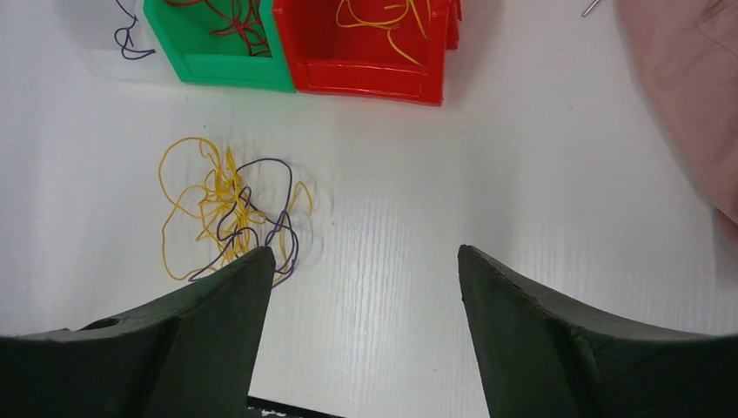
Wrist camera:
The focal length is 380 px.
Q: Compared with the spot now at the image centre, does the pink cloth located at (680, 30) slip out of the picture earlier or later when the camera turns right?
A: later
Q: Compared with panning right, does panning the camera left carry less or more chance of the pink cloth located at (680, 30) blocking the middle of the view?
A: less
